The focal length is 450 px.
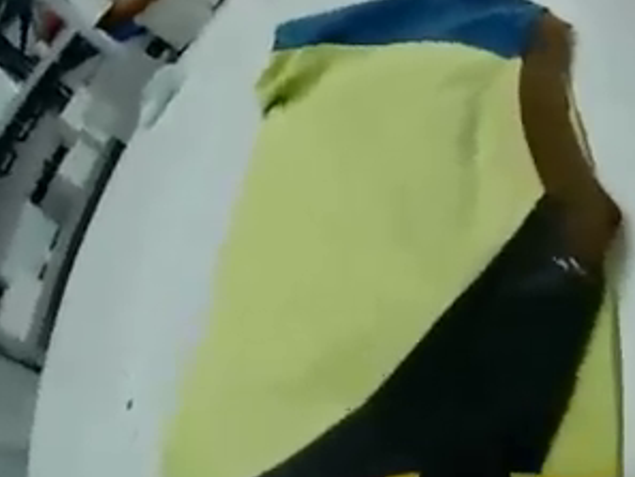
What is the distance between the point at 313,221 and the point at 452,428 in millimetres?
140

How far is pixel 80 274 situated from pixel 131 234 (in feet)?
0.953

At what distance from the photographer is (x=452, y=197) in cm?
17.9

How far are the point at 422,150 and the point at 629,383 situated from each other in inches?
5.54

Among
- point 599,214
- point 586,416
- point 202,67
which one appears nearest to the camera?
point 586,416

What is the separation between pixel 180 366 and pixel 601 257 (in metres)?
0.262

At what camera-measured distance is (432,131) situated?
0.209m

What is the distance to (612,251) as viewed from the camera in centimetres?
12.1

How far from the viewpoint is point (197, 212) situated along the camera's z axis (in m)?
0.391

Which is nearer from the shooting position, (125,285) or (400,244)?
(400,244)

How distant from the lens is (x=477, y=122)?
0.623 ft

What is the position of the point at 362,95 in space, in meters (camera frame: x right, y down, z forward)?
(0.024, -0.089, 0.273)

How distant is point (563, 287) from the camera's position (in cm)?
12.2

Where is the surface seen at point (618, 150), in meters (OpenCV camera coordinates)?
(0.105, -0.034, 0.134)

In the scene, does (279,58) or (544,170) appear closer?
(544,170)

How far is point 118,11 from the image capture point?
118.3cm

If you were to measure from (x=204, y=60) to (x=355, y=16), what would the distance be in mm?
596

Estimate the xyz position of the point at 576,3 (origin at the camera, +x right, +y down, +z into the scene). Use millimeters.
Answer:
(125, -130, 189)

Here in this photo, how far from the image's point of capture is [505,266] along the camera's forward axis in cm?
14.1

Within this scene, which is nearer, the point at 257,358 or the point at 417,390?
the point at 417,390

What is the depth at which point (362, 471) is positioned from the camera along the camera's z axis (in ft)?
0.462

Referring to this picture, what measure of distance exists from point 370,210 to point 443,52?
10.4cm

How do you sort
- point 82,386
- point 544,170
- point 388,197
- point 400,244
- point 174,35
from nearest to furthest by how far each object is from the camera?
point 544,170
point 400,244
point 388,197
point 82,386
point 174,35
